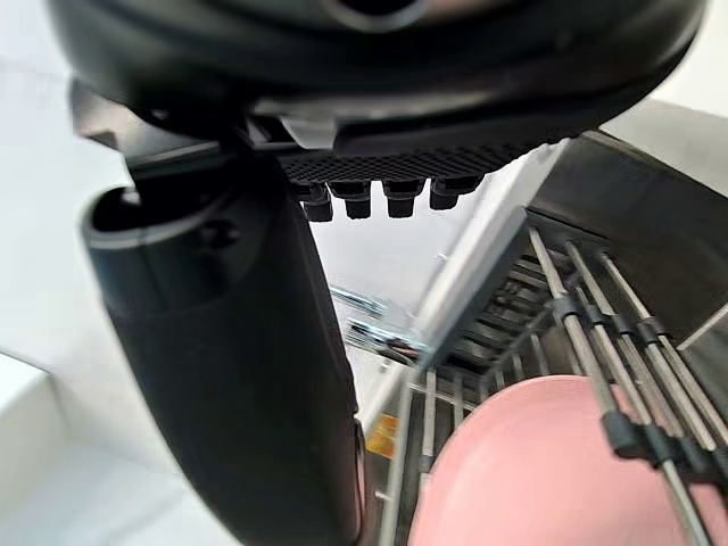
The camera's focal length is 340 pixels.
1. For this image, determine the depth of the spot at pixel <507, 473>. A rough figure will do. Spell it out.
nine inches
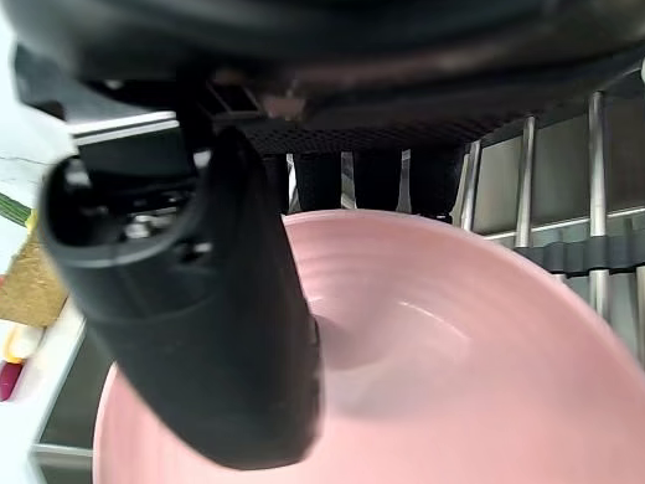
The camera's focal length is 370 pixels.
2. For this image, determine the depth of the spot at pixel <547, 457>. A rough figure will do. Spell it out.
four inches
